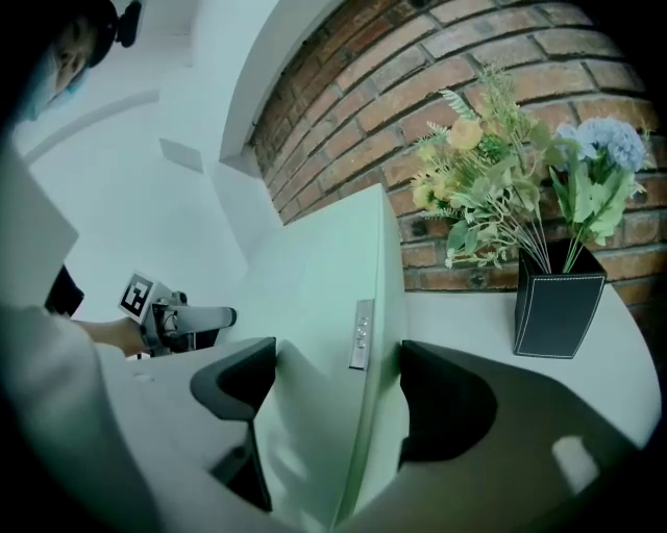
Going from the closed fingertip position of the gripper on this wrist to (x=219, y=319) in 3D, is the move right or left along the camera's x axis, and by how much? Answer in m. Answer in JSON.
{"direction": "left", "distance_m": 0.139}

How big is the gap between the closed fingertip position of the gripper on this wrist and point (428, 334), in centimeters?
24.1

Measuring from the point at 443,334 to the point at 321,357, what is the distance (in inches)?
10.36

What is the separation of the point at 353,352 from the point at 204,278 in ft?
2.395

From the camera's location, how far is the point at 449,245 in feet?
0.602

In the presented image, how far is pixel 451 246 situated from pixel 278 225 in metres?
0.611

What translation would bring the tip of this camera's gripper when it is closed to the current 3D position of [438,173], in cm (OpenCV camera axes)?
(13.4, -16.5, 5.5)

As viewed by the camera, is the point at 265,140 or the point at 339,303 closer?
the point at 339,303

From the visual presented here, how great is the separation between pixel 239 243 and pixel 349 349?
61.0 cm

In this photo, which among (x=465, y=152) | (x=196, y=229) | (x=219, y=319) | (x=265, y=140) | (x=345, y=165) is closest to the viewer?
(x=465, y=152)

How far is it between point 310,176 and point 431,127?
0.325 m

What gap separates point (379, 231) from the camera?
0.316 feet

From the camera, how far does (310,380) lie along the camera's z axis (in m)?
0.071

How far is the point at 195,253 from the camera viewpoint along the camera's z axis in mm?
525

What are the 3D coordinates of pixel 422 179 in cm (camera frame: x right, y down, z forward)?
(11.4, -11.1, 18.1)

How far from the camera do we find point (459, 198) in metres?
0.157

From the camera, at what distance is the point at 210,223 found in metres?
0.563

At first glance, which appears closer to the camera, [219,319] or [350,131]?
[219,319]

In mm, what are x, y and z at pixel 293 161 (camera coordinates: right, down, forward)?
(-135, -311, 429)

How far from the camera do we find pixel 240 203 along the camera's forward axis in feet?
1.769

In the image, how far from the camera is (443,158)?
0.146 meters

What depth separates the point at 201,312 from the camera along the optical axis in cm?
15.1

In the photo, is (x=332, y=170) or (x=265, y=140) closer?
(x=332, y=170)

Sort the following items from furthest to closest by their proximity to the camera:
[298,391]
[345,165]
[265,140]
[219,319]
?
[265,140] > [345,165] > [219,319] > [298,391]

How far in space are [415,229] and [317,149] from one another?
310 millimetres

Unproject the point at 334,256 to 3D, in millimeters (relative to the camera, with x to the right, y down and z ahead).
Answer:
(-2, -4, 104)

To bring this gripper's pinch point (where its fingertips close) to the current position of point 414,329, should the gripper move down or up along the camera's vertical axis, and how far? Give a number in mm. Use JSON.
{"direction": "down", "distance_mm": 79}
